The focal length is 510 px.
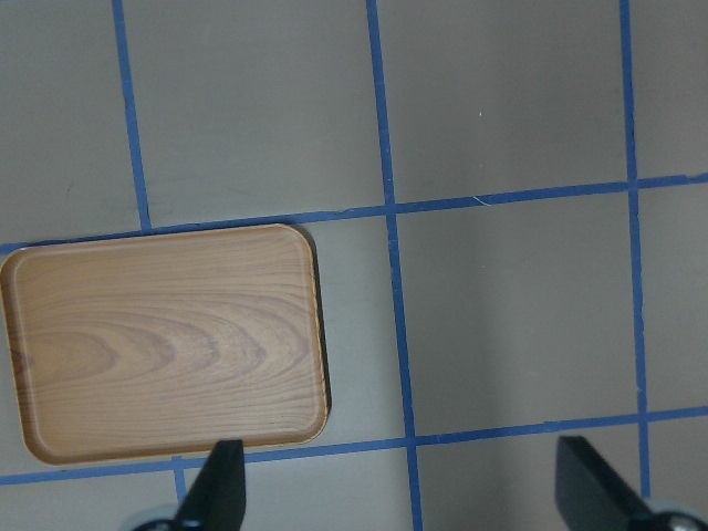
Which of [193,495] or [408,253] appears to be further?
[408,253]

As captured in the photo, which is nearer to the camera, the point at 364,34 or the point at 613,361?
the point at 364,34

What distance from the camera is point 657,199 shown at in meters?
0.512

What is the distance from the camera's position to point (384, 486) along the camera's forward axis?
0.538 m

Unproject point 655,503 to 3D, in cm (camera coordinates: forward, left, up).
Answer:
(54.2, -31.7, -25.1)

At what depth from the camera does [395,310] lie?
0.520m

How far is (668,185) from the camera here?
1.676 feet

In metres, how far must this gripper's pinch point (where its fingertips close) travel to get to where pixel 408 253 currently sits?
0.364

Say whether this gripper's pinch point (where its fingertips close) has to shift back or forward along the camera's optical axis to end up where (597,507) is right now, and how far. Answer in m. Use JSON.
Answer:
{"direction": "back", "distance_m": 0.039}

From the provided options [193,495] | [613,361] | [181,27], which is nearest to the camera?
[193,495]

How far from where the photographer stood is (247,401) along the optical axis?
526 millimetres

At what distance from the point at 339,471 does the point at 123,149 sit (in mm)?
392

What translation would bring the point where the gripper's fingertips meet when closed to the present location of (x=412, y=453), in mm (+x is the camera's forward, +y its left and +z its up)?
(374, -45, -136)

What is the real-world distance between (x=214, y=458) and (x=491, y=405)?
1.454 feet

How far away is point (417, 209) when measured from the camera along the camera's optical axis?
20.11 inches

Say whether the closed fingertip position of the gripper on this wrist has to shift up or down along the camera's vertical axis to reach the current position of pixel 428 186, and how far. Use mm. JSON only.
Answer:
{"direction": "up", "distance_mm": 138}

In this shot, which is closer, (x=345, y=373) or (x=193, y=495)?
(x=193, y=495)

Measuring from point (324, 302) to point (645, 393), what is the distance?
1.132ft

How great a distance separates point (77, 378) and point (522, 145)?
1.658ft

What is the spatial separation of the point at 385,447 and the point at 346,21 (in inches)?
16.83

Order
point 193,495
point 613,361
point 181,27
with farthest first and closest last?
point 613,361, point 181,27, point 193,495

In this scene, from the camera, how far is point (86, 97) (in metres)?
0.498

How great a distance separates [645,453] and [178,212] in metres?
0.541

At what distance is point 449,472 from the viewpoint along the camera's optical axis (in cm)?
53.7

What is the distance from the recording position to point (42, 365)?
520 millimetres

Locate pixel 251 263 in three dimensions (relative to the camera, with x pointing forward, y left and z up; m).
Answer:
(0.514, 0.105, 0.004)

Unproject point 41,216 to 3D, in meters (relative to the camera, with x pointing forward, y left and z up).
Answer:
(0.508, 0.313, 0.051)
